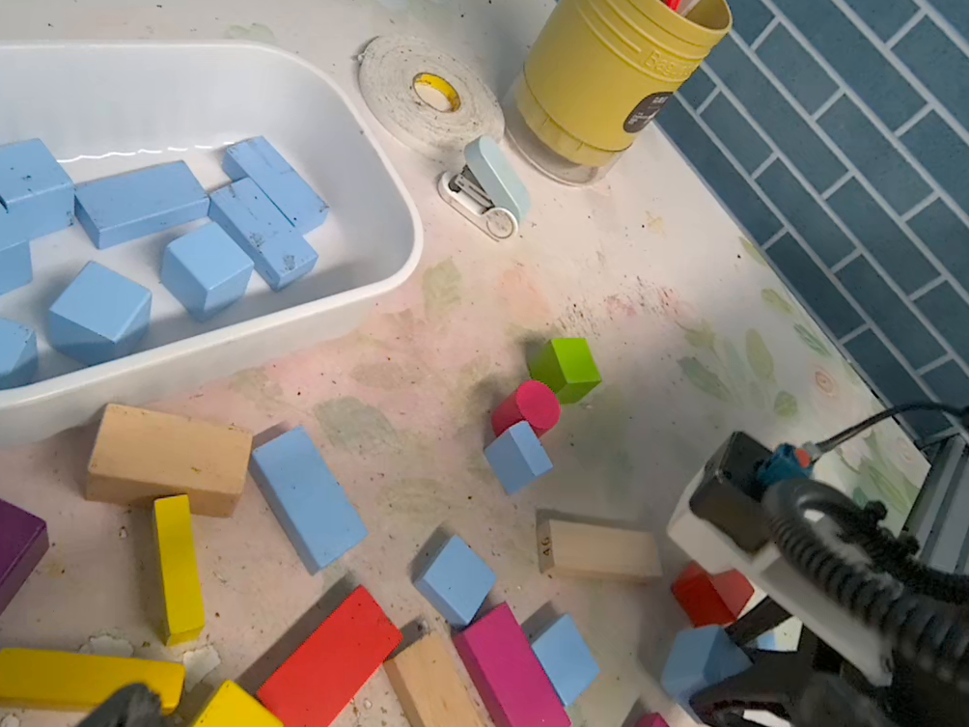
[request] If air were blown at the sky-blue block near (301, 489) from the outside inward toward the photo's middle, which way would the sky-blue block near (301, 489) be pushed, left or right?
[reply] right
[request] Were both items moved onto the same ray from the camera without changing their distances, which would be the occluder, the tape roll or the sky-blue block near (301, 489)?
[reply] the sky-blue block
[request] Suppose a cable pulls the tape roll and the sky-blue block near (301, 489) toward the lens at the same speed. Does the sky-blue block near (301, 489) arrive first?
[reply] yes
